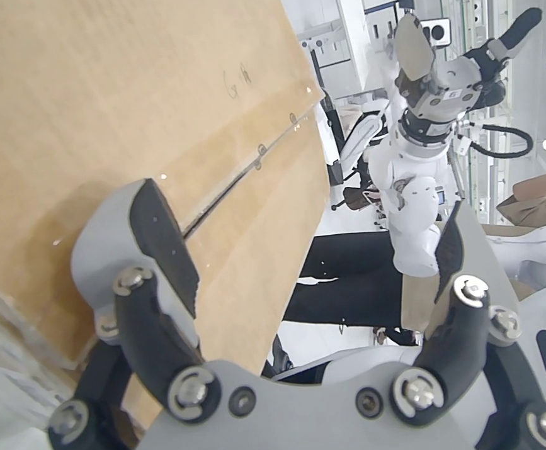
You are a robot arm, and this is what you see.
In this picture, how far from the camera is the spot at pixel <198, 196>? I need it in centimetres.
15.9 centimetres
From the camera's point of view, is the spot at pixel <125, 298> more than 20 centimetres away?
nope
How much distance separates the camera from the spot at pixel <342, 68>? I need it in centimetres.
277.1 centimetres
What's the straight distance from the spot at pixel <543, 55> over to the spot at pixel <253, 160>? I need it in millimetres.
6762 millimetres
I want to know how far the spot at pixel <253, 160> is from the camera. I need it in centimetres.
20.4 centimetres
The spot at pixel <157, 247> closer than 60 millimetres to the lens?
nope
